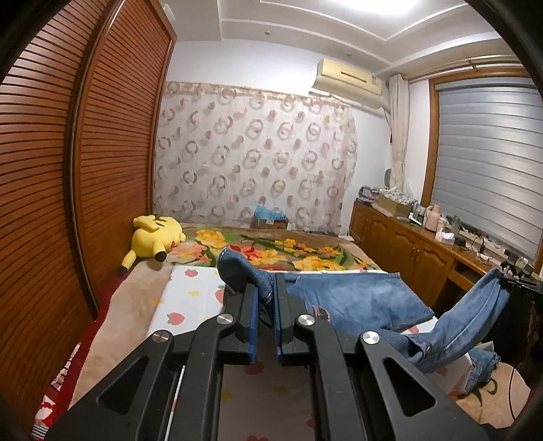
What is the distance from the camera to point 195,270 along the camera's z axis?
1.694 ft

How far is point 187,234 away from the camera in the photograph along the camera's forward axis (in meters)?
1.317

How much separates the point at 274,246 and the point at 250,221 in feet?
3.122

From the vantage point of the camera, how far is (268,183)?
2.221 meters

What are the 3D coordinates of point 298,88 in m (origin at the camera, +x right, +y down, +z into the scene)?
(0.352, -1.526, 1.918)

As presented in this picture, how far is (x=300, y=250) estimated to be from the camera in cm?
141.4

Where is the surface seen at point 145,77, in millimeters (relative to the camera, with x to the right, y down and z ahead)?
(-648, -807, 767)

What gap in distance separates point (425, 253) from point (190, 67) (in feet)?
9.380

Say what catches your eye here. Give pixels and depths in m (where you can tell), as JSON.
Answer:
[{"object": "bed", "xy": [145, 298], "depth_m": 0.641}, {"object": "floral blanket", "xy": [288, 250], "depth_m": 1.374}, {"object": "yellow plush", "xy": [156, 233], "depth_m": 0.954}, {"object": "slatted wardrobe", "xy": [84, 163]}, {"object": "patterned curtain", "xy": [254, 149], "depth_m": 2.092}, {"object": "jeans", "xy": [356, 297]}]

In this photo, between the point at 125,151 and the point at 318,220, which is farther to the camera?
the point at 318,220

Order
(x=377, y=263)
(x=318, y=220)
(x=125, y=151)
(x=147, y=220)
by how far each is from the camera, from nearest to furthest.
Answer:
1. (x=125, y=151)
2. (x=147, y=220)
3. (x=377, y=263)
4. (x=318, y=220)

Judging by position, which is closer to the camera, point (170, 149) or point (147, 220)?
point (147, 220)

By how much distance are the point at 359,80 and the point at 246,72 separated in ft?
4.150

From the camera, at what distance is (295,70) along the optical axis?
1.838m

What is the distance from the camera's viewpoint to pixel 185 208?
2167 millimetres

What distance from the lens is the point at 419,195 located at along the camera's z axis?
1745mm

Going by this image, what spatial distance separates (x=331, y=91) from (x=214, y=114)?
1310 millimetres

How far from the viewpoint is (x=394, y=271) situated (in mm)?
1626
